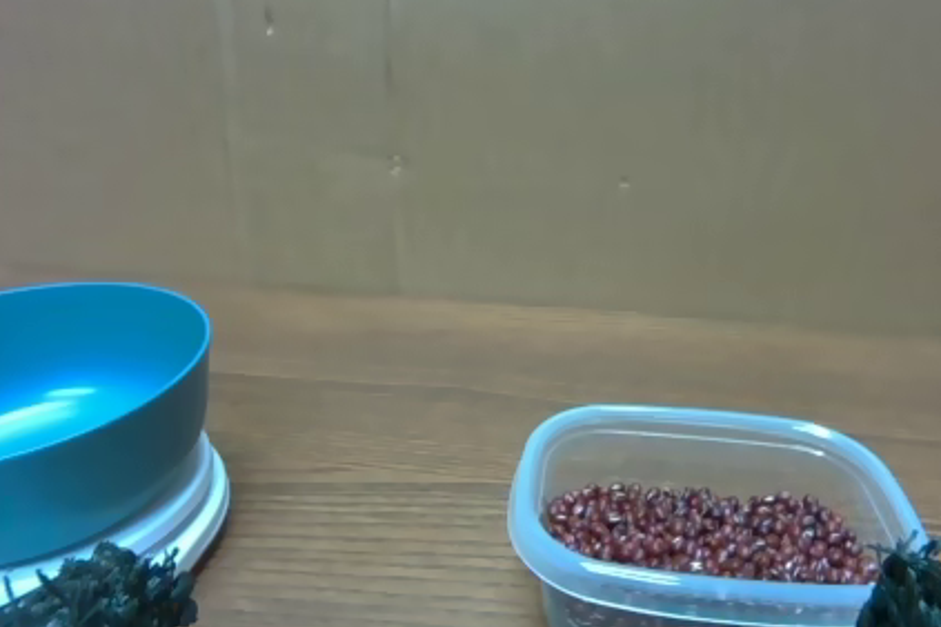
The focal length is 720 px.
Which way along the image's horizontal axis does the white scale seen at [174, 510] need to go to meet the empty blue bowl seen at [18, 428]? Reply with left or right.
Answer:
left
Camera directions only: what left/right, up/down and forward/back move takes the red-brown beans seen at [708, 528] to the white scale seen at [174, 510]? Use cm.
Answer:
left 23.6 cm; up 0.7 cm; forward 0.3 cm
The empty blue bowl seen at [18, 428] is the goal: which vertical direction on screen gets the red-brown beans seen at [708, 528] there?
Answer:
up
